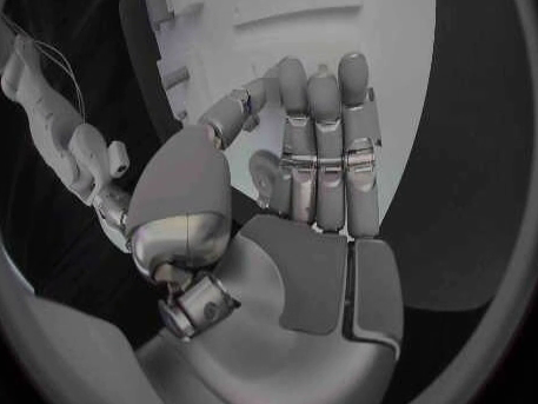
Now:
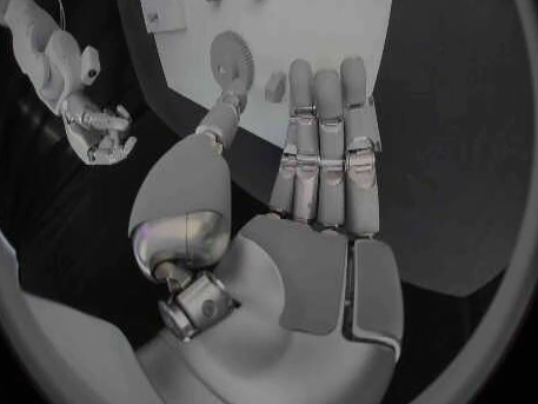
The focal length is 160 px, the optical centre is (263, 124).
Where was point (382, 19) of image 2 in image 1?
[398, 165]
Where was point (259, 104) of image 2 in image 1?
hidden
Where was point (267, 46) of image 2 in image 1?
hidden
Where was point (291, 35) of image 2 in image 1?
hidden
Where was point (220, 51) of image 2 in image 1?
[261, 168]
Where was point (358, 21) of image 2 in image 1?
[380, 167]
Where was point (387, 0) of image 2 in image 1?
[405, 153]
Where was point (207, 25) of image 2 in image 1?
[243, 138]
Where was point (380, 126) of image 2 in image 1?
[392, 220]
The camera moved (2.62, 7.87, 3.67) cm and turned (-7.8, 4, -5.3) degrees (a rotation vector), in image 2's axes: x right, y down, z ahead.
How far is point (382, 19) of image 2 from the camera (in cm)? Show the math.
Same point in image 1: (398, 165)
Lens distortion: too large to triangulate
Estimated depth ≈ 7.9 cm
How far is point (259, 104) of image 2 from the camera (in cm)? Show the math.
Same point in image 1: hidden, so can't triangulate
Estimated depth ≈ 17.9 cm
